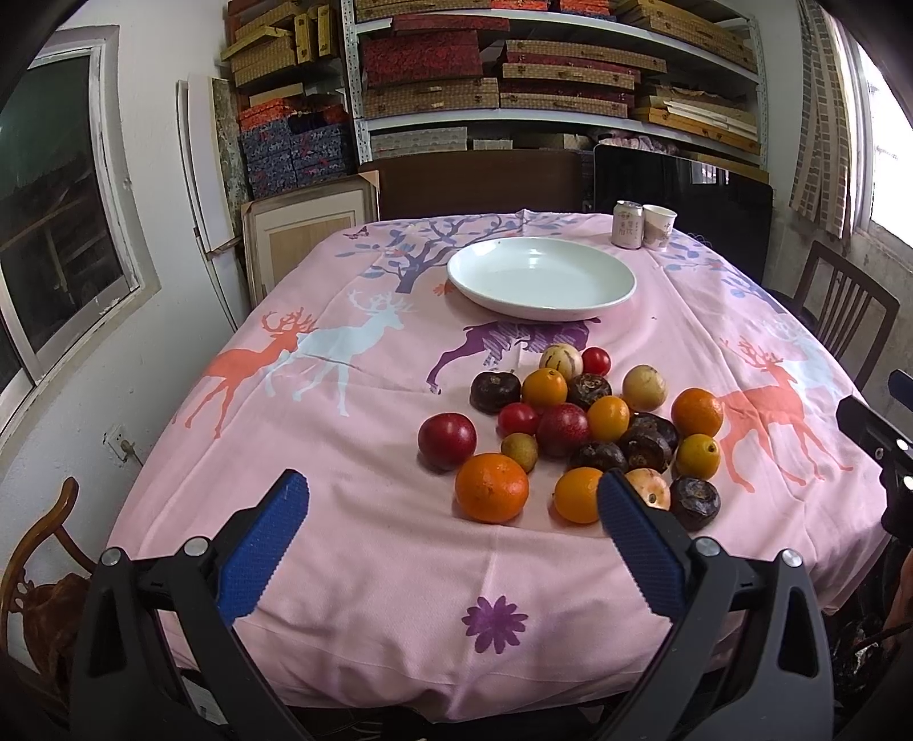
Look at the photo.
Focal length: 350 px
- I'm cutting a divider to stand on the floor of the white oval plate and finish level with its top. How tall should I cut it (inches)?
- approximately 1.1 inches
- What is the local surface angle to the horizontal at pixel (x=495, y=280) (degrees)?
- approximately 6°
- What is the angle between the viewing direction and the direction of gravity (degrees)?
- approximately 53°
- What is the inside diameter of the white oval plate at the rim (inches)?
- approximately 9.6 inches
